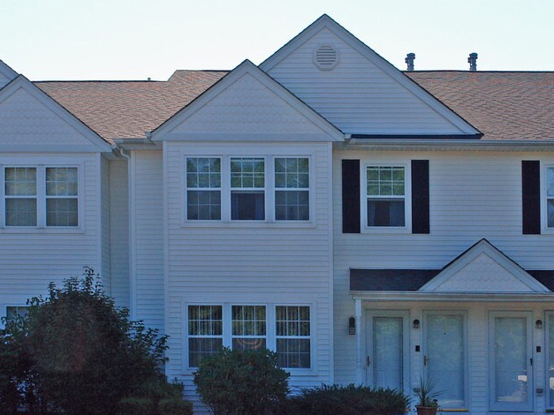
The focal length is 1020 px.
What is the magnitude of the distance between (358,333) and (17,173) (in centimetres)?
791

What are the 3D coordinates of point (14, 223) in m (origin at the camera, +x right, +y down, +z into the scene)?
(-5.48, 0.35, 21.92)

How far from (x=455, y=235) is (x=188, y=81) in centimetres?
845

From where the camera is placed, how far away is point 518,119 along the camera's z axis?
2264cm

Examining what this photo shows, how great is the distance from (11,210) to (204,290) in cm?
444

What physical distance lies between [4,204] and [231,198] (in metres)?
4.78

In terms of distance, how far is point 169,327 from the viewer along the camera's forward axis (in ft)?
69.3

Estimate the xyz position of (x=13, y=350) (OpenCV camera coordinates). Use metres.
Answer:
(-4.84, 2.64, 19.25)

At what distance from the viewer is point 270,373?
17.9m

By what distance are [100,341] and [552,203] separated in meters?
9.80

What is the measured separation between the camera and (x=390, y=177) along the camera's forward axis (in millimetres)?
21801

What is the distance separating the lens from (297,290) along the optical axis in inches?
826

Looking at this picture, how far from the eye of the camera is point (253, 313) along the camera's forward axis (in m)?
21.2

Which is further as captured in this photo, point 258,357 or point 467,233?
point 467,233

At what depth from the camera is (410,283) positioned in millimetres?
20879

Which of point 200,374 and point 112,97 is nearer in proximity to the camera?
point 200,374

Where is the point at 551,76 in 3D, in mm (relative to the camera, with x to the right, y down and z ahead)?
(7071, -3386, 25904)

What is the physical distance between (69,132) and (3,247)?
9.09 ft

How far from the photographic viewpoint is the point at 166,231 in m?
21.2

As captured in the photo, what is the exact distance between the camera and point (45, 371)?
18.9 metres
